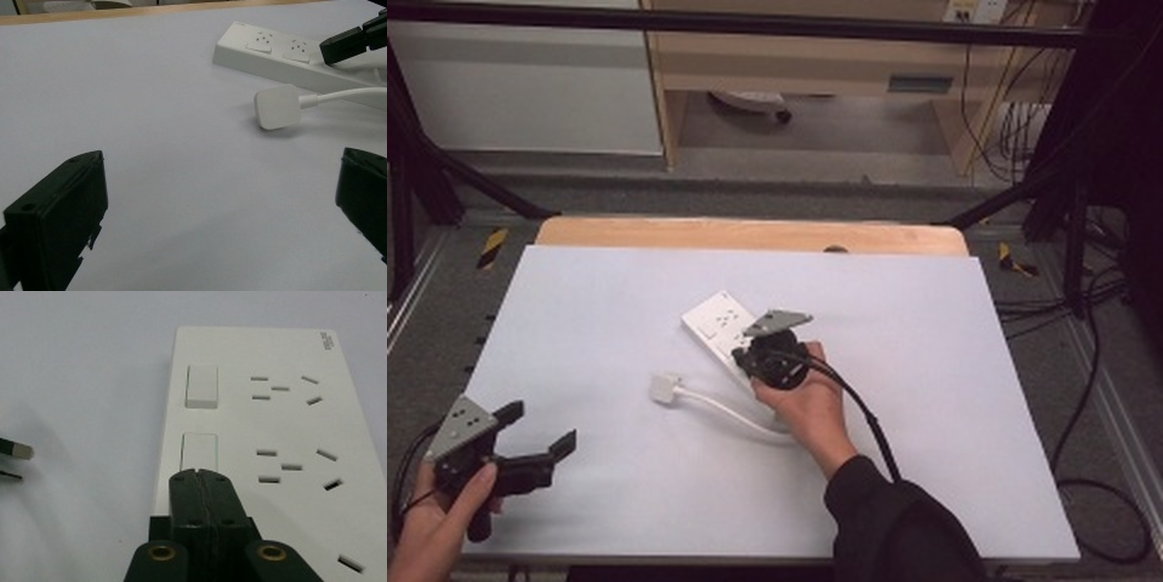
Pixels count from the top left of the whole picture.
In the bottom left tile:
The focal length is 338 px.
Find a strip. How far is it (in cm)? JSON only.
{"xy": [296, 423], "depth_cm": 13.9}
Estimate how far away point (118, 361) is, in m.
0.206
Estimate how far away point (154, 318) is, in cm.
23.1
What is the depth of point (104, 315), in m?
0.236
